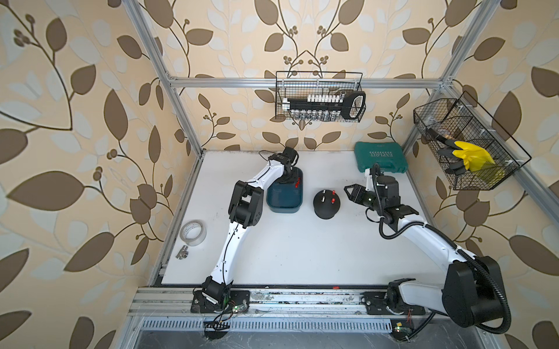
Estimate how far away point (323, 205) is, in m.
0.931
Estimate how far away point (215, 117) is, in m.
1.092
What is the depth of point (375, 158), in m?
1.149
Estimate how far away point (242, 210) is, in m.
0.666
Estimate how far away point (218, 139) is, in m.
1.204
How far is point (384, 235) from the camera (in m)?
0.595
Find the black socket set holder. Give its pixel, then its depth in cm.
(352, 104), 85.3 cm
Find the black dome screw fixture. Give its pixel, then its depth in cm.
(322, 213), 94.0 cm
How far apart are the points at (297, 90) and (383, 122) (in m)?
0.495
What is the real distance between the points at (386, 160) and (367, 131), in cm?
18.7
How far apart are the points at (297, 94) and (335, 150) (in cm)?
41.8
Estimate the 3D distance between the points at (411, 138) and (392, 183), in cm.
65.2
